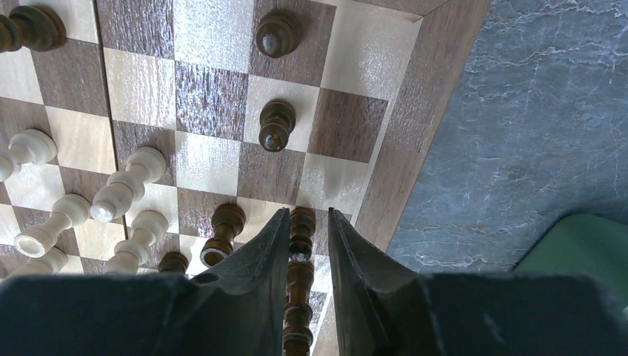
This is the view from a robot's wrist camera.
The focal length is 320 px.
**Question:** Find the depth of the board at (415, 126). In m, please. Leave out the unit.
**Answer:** 0.14

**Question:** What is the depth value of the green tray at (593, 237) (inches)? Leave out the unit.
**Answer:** 7

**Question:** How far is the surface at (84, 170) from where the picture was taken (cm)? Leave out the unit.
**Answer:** 15

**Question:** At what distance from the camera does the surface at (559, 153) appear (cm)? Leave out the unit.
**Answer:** 17

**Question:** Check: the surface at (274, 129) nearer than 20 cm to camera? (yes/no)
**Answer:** yes

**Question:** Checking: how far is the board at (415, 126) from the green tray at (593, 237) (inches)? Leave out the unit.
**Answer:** 5

